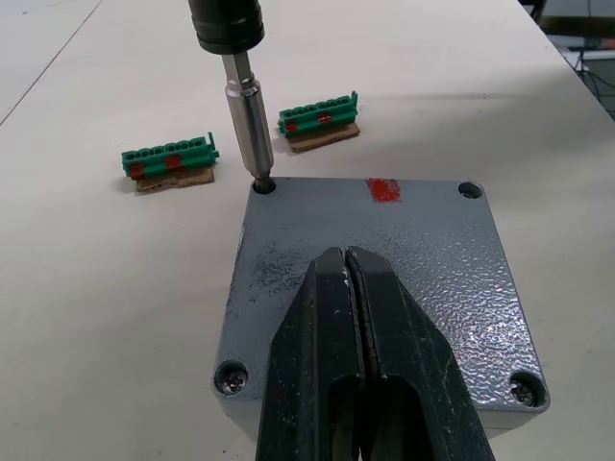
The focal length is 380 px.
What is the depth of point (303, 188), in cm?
12.5
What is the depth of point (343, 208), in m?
0.121
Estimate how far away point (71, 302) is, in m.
0.154
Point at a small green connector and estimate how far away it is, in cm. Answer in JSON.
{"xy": [333, 112], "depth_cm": 21.7}
